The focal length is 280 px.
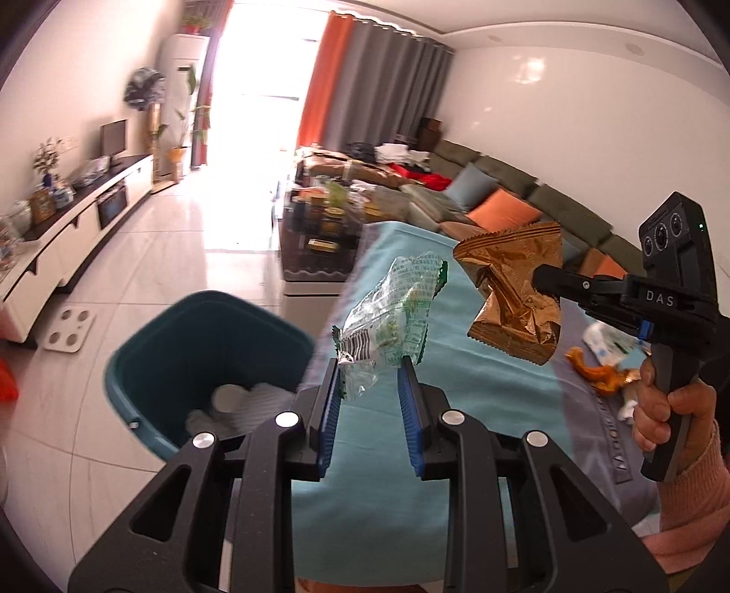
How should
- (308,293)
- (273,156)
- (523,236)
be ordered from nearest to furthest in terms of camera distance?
(523,236) → (308,293) → (273,156)

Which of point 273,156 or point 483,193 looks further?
point 273,156

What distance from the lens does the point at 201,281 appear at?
49.99 inches

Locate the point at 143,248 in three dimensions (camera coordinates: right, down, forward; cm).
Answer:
(-141.6, -29.5, 133.6)

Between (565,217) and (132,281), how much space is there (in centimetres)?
275.8

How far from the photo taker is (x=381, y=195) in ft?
3.696

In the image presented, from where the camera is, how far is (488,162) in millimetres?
2251

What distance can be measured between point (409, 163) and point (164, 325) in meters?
2.967

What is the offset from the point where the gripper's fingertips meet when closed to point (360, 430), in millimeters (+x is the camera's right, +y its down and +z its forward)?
(-4, 46, 24)

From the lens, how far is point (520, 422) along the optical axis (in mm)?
186

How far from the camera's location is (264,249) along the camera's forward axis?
1.661 meters

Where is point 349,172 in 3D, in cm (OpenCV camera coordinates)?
(-12.3, -80.4, 172.0)

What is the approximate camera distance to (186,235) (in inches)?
61.94

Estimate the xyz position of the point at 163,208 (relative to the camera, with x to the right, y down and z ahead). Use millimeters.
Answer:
(-1696, -716, 1792)

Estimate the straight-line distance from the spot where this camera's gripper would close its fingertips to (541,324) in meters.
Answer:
0.111

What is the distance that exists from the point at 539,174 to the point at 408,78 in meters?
2.233

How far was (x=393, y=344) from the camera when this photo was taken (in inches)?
4.42

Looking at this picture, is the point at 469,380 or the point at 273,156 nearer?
the point at 469,380

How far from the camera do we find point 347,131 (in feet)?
10.404

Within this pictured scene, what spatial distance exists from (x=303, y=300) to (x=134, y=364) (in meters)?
0.637

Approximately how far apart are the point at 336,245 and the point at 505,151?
2304 millimetres

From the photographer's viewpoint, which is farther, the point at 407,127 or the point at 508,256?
the point at 407,127

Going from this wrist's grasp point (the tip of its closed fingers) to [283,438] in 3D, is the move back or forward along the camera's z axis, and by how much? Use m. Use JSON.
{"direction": "back", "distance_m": 0.064}

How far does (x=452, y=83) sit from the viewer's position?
288.4 centimetres

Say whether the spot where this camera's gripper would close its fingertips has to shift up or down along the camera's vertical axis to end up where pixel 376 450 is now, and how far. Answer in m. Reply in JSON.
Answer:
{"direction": "down", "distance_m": 0.055}

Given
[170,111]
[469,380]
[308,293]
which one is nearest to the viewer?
[469,380]

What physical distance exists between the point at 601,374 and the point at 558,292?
215 mm
